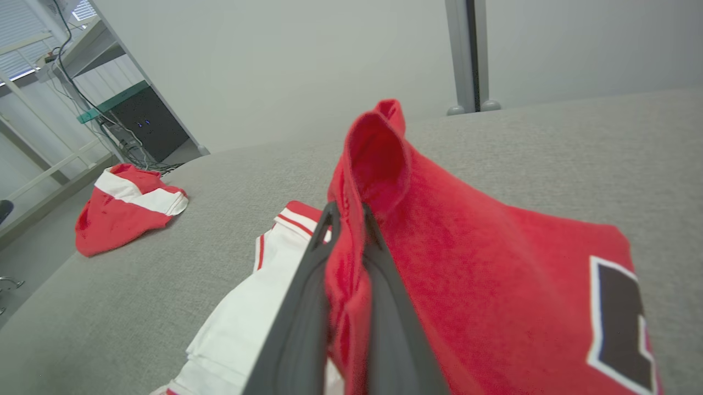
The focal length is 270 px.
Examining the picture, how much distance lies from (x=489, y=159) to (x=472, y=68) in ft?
1.290

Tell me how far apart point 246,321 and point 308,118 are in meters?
0.667

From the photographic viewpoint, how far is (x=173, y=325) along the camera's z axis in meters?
0.221

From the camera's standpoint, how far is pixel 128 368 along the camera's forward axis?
207 mm

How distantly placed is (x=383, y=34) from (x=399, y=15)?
47mm

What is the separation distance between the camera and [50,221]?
6.036ft

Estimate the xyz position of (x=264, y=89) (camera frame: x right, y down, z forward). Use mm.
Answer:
(-239, -295, 753)

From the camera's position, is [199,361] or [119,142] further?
[119,142]

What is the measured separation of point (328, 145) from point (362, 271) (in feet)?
1.085

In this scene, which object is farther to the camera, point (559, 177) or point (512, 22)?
point (512, 22)

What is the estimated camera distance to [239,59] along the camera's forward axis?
2.346ft

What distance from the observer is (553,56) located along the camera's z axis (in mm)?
462

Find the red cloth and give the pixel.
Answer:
[467, 247]

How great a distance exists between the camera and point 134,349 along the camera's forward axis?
8.63 inches

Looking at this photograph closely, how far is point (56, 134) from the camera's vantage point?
7.066 feet

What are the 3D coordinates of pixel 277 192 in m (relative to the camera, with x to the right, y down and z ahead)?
(-0.087, -0.002, 0.321)

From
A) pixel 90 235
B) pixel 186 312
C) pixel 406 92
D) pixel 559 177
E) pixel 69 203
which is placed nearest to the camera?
pixel 559 177

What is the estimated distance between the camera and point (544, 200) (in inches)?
7.34
